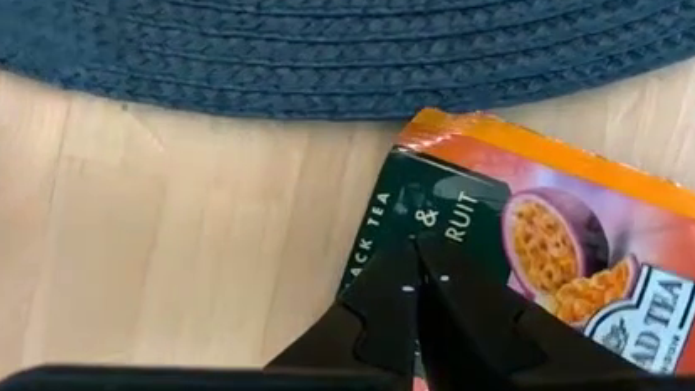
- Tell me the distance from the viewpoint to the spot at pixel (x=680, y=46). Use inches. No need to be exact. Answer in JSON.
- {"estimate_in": 4}
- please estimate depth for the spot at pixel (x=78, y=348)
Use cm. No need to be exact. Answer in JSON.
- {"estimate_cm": 11}
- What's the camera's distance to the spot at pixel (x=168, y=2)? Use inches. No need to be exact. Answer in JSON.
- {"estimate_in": 4}
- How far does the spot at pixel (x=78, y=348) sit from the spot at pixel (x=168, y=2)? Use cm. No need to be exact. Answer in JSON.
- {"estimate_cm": 7}
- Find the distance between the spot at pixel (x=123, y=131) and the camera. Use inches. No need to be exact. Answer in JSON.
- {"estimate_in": 4}
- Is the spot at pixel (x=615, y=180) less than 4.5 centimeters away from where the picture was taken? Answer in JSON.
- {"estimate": false}
